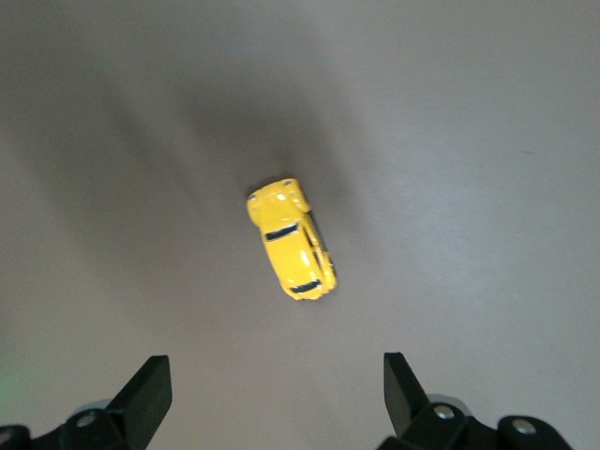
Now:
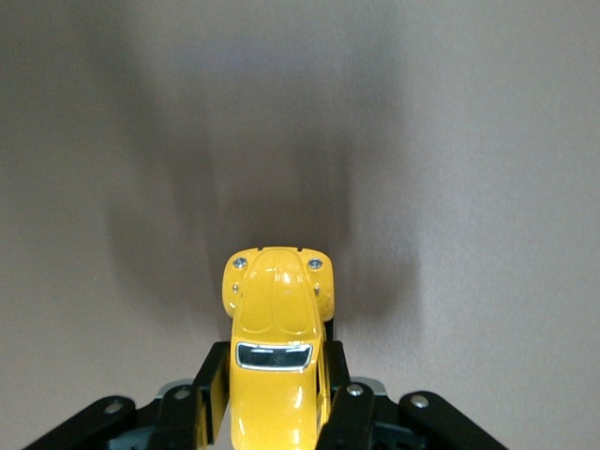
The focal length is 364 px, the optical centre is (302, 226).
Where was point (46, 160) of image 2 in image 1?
[253, 379]
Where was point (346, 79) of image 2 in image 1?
[377, 308]
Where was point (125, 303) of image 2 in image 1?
[311, 429]
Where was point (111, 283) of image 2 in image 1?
[302, 422]
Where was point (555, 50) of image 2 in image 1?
[465, 269]
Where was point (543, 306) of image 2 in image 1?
[507, 372]
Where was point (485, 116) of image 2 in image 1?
[445, 304]
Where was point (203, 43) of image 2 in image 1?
[307, 312]
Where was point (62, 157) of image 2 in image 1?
[260, 376]
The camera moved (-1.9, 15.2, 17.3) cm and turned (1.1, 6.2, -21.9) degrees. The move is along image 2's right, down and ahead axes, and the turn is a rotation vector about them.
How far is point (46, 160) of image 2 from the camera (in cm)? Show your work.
Match in image 1: (253, 379)
Lens distortion: small
With the camera's turn undone = (253, 379) rotated by (-1.1, -6.2, 21.9) degrees = (155, 354)
Parallax in y = 354 - 160 = 194 px
Pixels from centre = 354 - 226 = 128 px
Depth = (focal length * move down - pixels from centre * move ahead) / parallax = (364 * 15.2 - 128 * 17.3) / 194 = (5532.8 - 2214.4) / 194 = 3318.4 / 194 = 17.1 cm
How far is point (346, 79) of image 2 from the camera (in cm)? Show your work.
Match in image 1: (377, 308)
Lens distortion: small
With the camera's turn undone = (377, 308) rotated by (-1.1, -6.2, 21.9) degrees = (301, 329)
Parallax in y = 329 - 79 = 250 px
Pixels from centre = 329 - 226 = 103 px
Depth = (focal length * move down - pixels from centre * move ahead) / parallax = (364 * 15.2 - 103 * 17.3) / 250 = (5532.8 - 1781.9) / 250 = 3750.9 / 250 = 15.0 cm
